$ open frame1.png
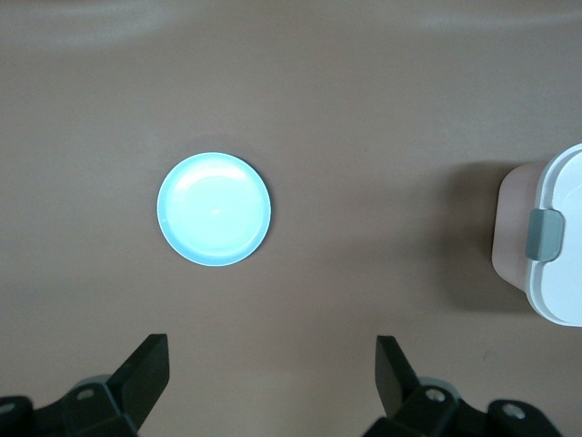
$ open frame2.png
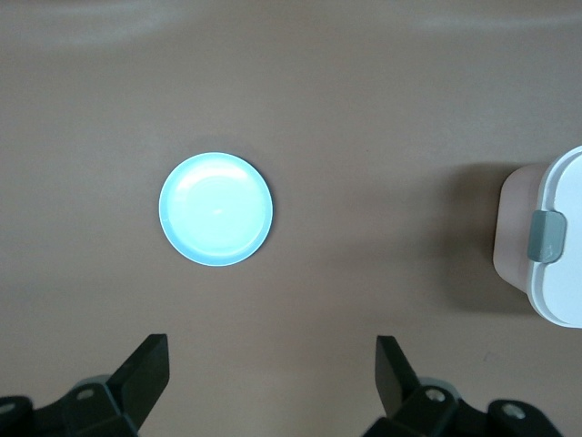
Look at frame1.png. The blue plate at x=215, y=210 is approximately 7.4 inches in width.
